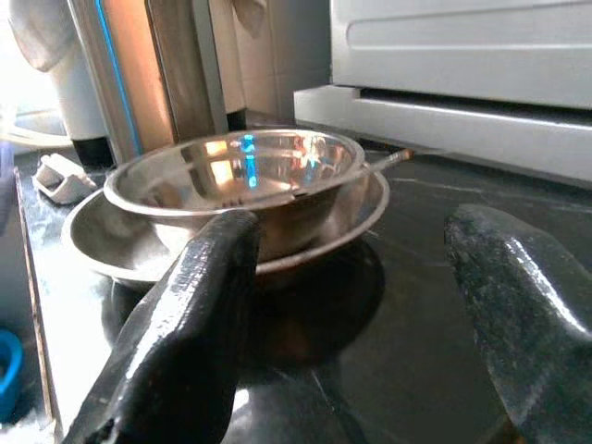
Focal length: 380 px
How far from the camera would you say pixel (573, 324) is? Use m.
Answer: 0.055 metres
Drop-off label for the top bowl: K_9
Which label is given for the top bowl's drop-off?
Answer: The top bowl's drop-off label is K_9.
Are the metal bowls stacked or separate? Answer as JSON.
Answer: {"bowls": "stacked"}
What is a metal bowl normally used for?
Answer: Holding or mixing food
What distance is the steel mixing bowl at pixel (236, 180) from the camera at? Use m.
Answer: 0.246 metres
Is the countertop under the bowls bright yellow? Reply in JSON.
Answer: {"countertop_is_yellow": false, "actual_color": "black"}
What's the camera's distance to the spot at pixel (103, 246)? Use m.
Answer: 0.197 metres
camera to the black counter at pixel (417, 213) distance pls
Use m.
Answer: 0.266 metres
